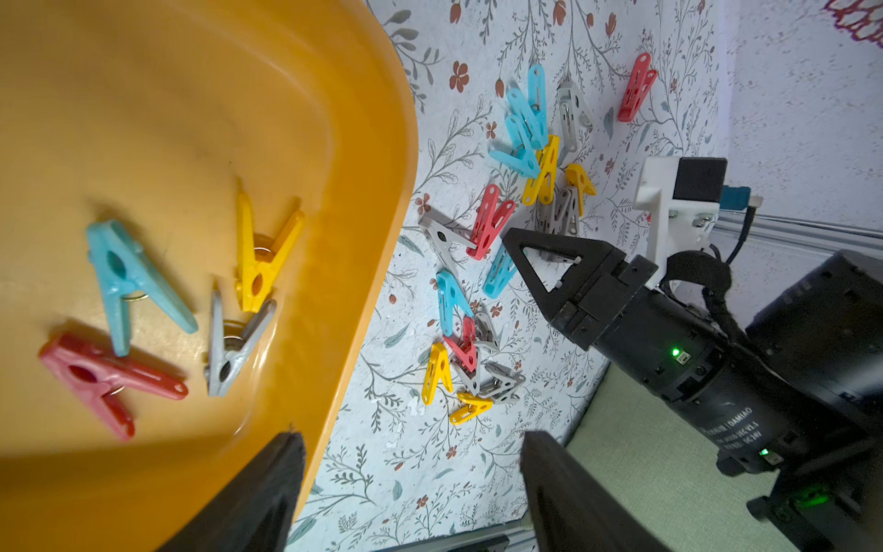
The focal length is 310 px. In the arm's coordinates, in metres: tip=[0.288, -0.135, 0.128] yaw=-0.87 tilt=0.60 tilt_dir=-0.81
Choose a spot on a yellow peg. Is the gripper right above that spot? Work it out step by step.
Yellow peg: at (260, 258)
Spot straight below the gripper: (337, 332)
Error right in the image ~ -0.021 m
Error up in the image ~ 0.027 m
Image right, in the arm's axes = (cos(yaw), sin(yaw)) = (cos(-0.87), sin(-0.87)) = (0.645, -0.764)
Image up, in the arm's axes = (-sin(yaw), cos(yaw)) = (0.764, 0.645)
Move = error right * image right + error up * image up = -0.021 * (0.645, -0.764) + 0.027 * (0.764, 0.645) = (0.007, 0.033) m
New position = tip + move = (0.288, -0.135) + (0.007, 0.033) = (0.295, -0.102) m
Length of the move = sqrt(0.007**2 + 0.033**2) = 0.034 m
Lined up (within 0.02 m)? 0.034 >= 0.02, so no
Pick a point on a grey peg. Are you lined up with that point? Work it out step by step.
Grey peg: at (235, 340)
Spot straight below the gripper: (337, 332)
Error right in the image ~ -0.042 m
Error up in the image ~ -0.013 m
Image right, in the arm's axes = (cos(yaw), sin(yaw)) = (cos(-0.87), sin(-0.87)) = (0.645, -0.764)
Image up, in the arm's axes = (-sin(yaw), cos(yaw)) = (0.764, 0.645)
Move = error right * image right + error up * image up = -0.042 * (0.645, -0.764) + (-0.013) * (0.764, 0.645) = (-0.037, 0.024) m
New position = tip + move = (0.288, -0.135) + (-0.037, 0.024) = (0.251, -0.111) m
Length of the move = sqrt((-0.037)**2 + 0.024**2) = 0.044 m
Lined up (within 0.02 m)? 0.044 >= 0.02, so no
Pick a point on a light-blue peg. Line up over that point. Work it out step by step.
Light-blue peg: at (129, 281)
Spot straight below the gripper: (337, 332)
Error right in the image ~ -0.072 m
Error up in the image ~ 0.031 m
Image right, in the arm's axes = (cos(yaw), sin(yaw)) = (cos(-0.87), sin(-0.87)) = (0.645, -0.764)
Image up, in the arm's axes = (-sin(yaw), cos(yaw)) = (0.764, 0.645)
Move = error right * image right + error up * image up = -0.072 * (0.645, -0.764) + 0.031 * (0.764, 0.645) = (-0.023, 0.075) m
New position = tip + move = (0.288, -0.135) + (-0.023, 0.075) = (0.265, -0.060) m
Length of the move = sqrt((-0.023)**2 + 0.075**2) = 0.078 m
Lined up before the move (within 0.02 m)? 0.078 >= 0.02, so no
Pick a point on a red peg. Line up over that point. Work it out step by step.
Red peg: at (104, 377)
Spot straight below the gripper: (337, 332)
Error right in the image ~ -0.092 m
Error up in the image ~ -0.008 m
Image right, in the arm's axes = (cos(yaw), sin(yaw)) = (cos(-0.87), sin(-0.87)) = (0.645, -0.764)
Image up, in the arm's axes = (-sin(yaw), cos(yaw)) = (0.764, 0.645)
Move = error right * image right + error up * image up = -0.092 * (0.645, -0.764) + (-0.008) * (0.764, 0.645) = (-0.065, 0.065) m
New position = tip + move = (0.288, -0.135) + (-0.065, 0.065) = (0.223, -0.070) m
Length of the move = sqrt((-0.065)**2 + 0.065**2) = 0.092 m
Lined up before the move (within 0.02 m)? 0.092 >= 0.02, so no
